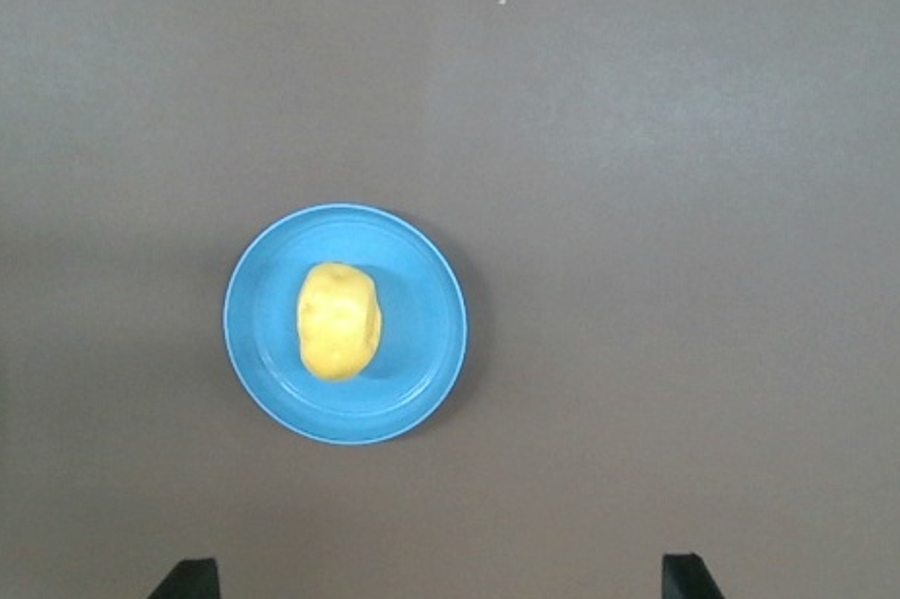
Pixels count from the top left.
### distance from camera to the yellow potato in cm? A rough figure will do. Just the number.
56

### What is the distance between the yellow potato near (338, 303) and the light-blue plate near (406, 380), measured point to point in cm? A rough figure will do. Just the number.
10

### Could you tell me the width of the light-blue plate in cm? A rough figure will do. Just the number.
20

### Width across the yellow potato, please. (in cm) A rough figure will do. Just the number.
6

